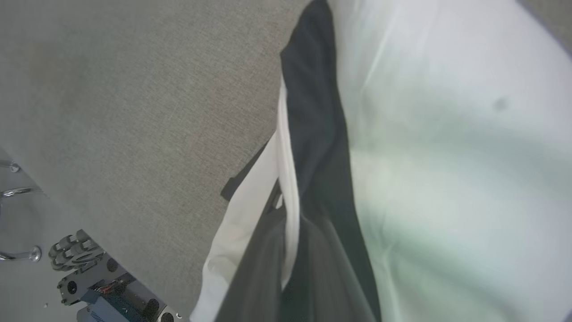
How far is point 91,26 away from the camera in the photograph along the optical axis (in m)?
0.208

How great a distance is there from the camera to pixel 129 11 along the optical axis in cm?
19.9
